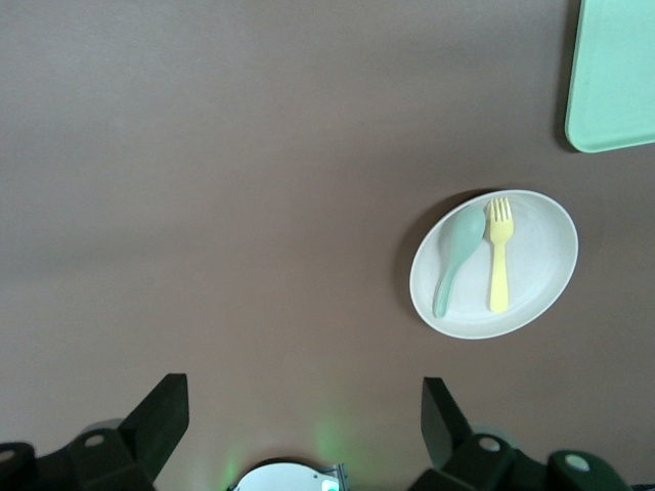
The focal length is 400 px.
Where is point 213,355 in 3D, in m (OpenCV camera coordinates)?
(-0.151, 0.136, 0.509)

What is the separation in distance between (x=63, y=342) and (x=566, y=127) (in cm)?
62.1

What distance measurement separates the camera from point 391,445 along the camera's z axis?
0.624 m

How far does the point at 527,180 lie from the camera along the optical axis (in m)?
0.435

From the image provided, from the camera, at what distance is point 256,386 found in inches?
21.25

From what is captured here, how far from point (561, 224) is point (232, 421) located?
0.504 metres

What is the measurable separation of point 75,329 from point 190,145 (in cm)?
27.5

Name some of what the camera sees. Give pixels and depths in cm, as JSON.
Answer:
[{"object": "plate", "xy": [537, 292], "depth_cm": 49.7}, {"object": "tray", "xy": [613, 73], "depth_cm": 38.5}]

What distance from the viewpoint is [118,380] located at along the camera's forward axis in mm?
514

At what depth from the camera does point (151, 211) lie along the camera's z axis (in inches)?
16.25

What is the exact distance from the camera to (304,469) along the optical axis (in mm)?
614

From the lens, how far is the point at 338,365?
0.536m

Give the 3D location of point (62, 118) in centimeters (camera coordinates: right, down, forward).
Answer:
(-24.8, -12.2, 36.4)

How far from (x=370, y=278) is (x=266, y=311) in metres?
0.133

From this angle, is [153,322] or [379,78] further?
[153,322]

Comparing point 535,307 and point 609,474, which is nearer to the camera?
point 609,474

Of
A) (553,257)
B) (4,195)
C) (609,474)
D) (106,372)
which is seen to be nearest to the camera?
(609,474)

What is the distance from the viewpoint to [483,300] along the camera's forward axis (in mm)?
503
